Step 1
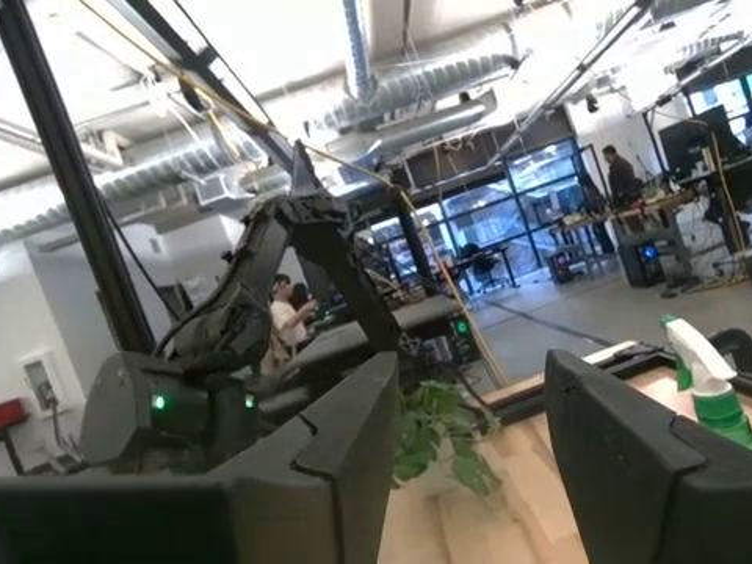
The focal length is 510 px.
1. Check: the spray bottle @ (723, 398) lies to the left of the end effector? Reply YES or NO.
NO
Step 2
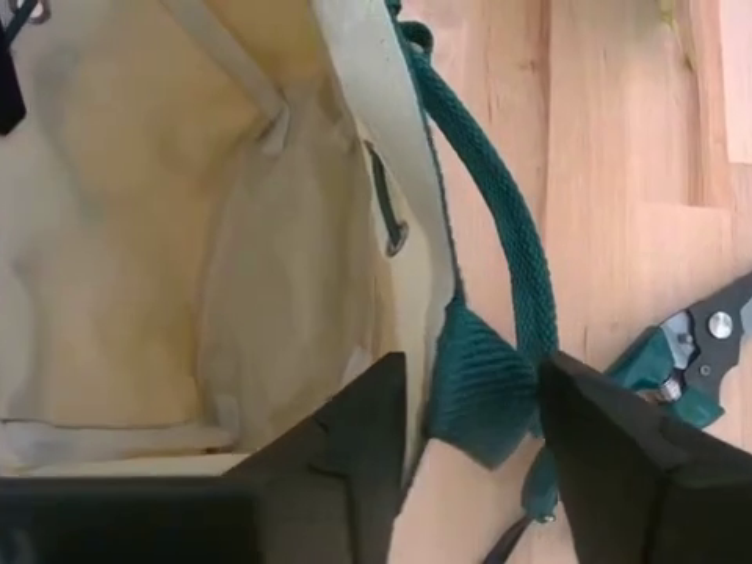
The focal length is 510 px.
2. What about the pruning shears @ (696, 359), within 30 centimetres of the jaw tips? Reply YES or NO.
YES
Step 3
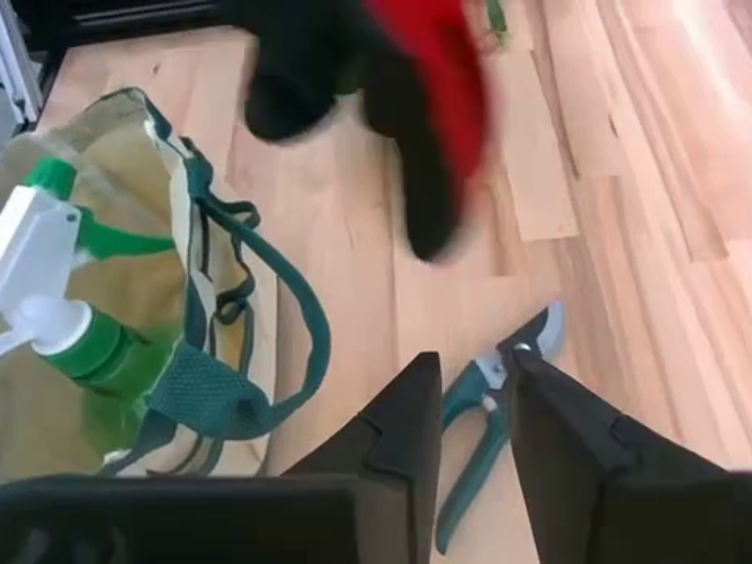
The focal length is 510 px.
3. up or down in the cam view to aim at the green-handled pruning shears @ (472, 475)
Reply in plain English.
Down, in the image.
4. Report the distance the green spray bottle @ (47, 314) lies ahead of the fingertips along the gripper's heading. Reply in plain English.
The green spray bottle @ (47, 314): 9.0 centimetres.
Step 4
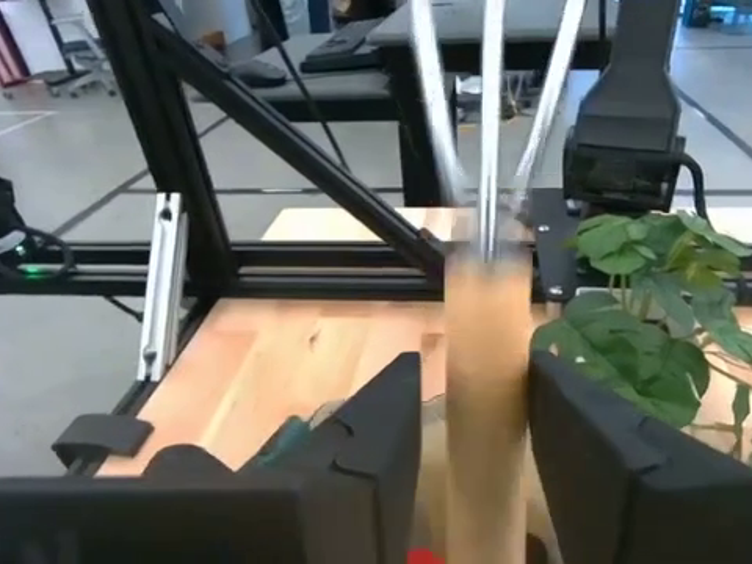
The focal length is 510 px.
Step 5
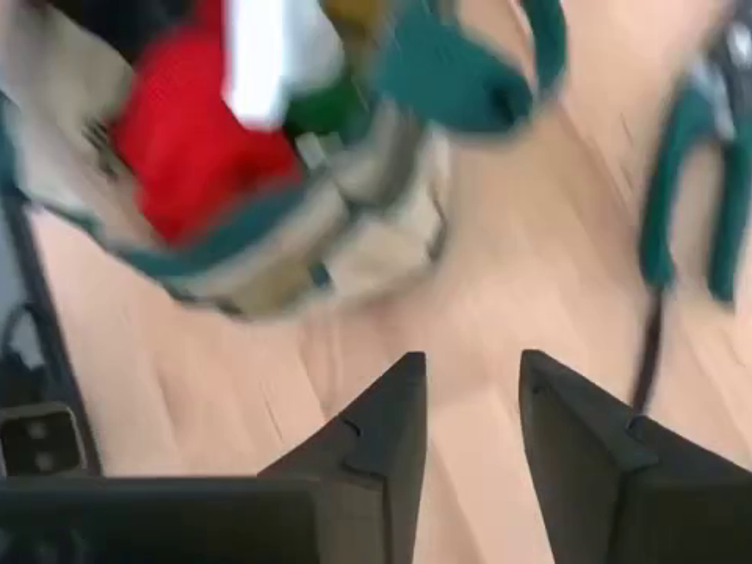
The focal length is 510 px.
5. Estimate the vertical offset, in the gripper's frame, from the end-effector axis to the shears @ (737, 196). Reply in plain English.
Looks like 1.3 centimetres up.
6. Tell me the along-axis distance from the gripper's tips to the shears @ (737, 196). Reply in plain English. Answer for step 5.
The shears @ (737, 196) are 13.2 centimetres ahead.
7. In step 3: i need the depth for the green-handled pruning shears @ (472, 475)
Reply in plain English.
Estimated at 28.5 centimetres.
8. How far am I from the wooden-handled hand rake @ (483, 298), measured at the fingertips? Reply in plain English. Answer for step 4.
2.2 centimetres away.
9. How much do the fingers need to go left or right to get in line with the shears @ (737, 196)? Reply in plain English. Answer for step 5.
Approximately 12.8 centimetres to the right.
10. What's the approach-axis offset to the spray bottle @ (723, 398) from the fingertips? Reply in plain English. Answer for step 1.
Roughly 22.6 centimetres.
